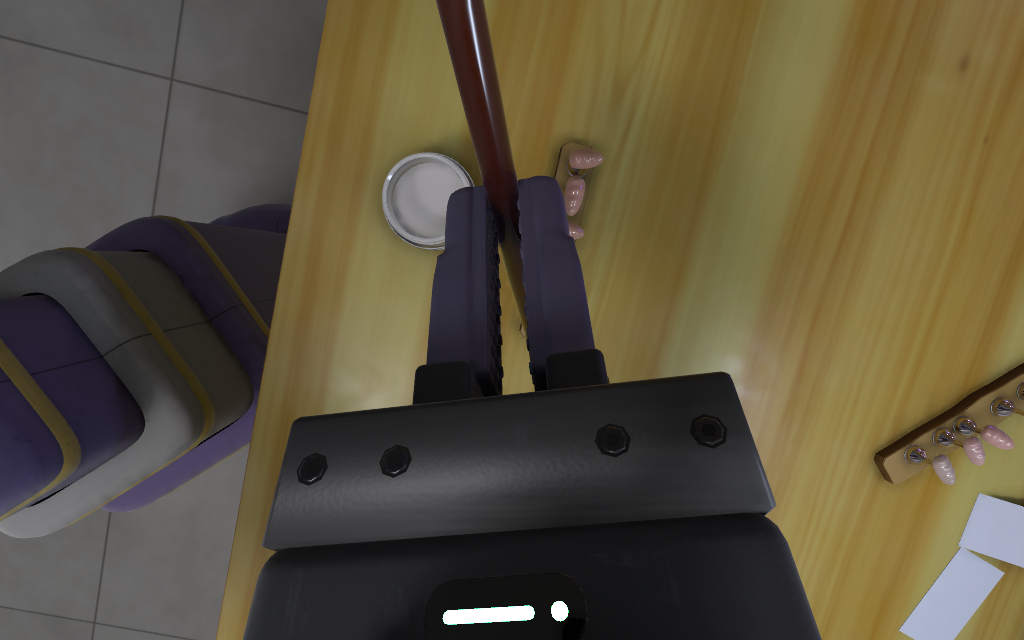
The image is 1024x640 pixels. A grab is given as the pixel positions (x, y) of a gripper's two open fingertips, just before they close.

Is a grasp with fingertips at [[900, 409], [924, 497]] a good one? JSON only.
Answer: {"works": true}

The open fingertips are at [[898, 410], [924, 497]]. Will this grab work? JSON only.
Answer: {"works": true}

